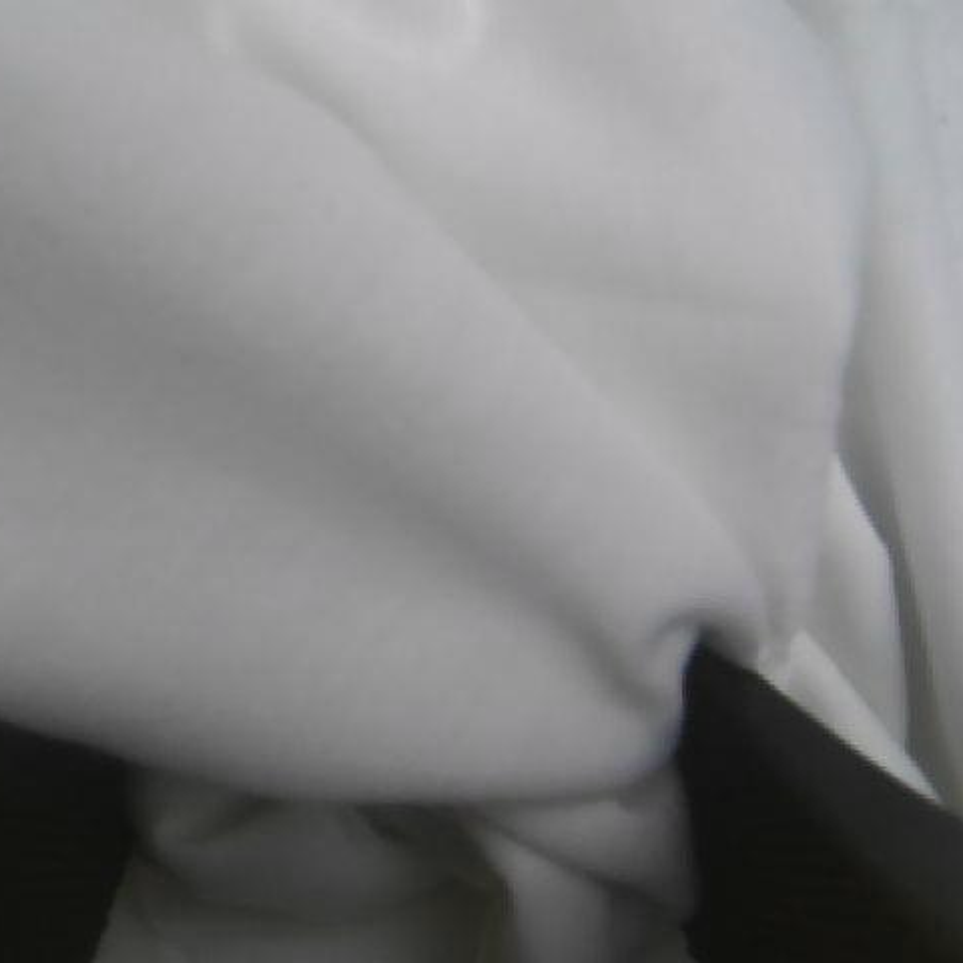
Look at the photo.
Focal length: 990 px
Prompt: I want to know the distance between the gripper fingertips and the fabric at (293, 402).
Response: 5.6 cm

